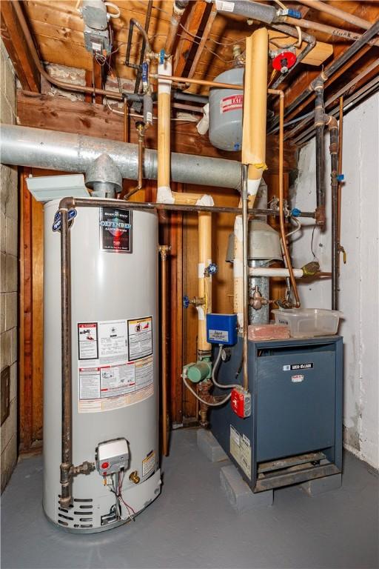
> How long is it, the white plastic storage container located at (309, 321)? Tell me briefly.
It's 0.34 m long.
